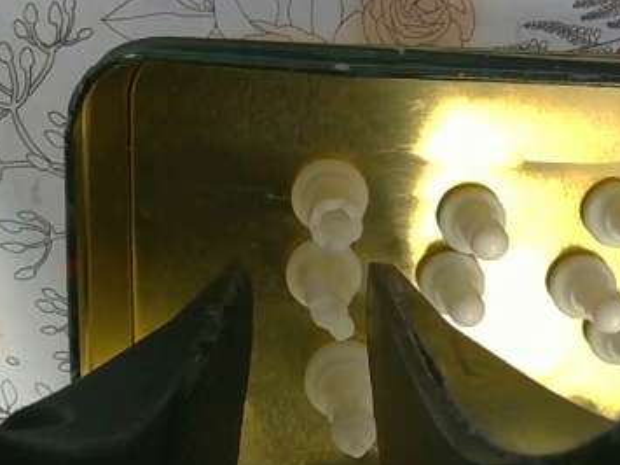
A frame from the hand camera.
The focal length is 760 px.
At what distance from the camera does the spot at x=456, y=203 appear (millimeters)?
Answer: 178 mm, roughly.
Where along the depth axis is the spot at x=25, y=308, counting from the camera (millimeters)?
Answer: About 191 mm.
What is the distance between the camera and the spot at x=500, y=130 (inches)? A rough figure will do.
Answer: 7 in or so.
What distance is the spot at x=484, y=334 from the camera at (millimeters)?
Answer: It's about 192 mm away.
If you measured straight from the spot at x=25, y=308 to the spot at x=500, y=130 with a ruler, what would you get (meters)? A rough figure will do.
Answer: approx 0.13 m
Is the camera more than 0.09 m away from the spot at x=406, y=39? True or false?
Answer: True.
